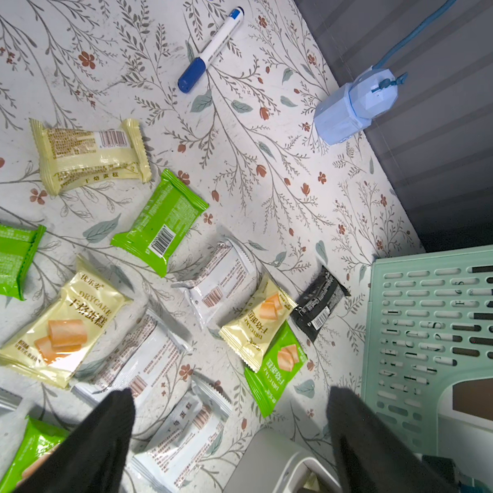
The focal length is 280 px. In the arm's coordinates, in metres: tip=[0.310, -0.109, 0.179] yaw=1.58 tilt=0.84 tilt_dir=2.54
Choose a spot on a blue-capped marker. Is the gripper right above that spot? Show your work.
Blue-capped marker: pixel (211, 50)
Where the gripper would land: (123, 346)
Offset right in the picture ~ 0.074 m
Offset up in the picture ~ 0.293 m
Picture right, in the arm's axes = (cos(yaw), sin(yaw)) = (cos(1.58), sin(1.58)) = (-0.009, 1.000)
Picture up, in the arm's axes = (-sin(yaw), cos(yaw)) = (-1.000, -0.009)
Move = offset right * picture right + offset up * picture up = 0.074 * (-0.009, 1.000) + 0.293 * (-1.000, -0.009) = (-0.294, 0.071) m
New position = tip + move = (0.310, -0.109) + (-0.294, 0.071) = (0.016, -0.038) m
Length of the move = sqrt((-0.294)**2 + 0.071**2) = 0.302 m
Lined up (within 0.02 m)? 0.302 >= 0.02, so no
